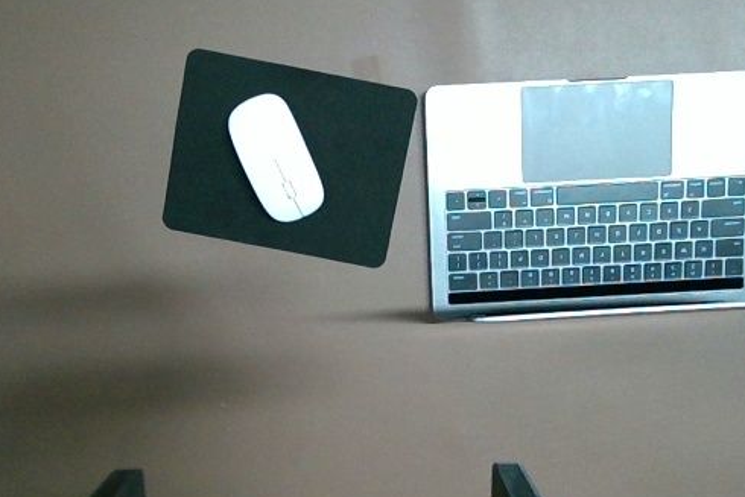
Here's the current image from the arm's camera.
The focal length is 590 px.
If this photo were rotated 180 degrees, would the white mouse end up to the right or left of the laptop? -> right
Which half of the photo would you search to find the laptop, right or left? -> right
